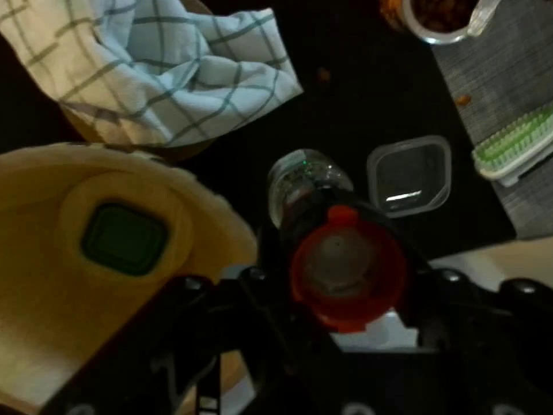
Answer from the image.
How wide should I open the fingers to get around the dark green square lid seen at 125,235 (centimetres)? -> 8.9
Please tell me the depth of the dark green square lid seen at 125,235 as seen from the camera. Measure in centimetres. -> 49.1
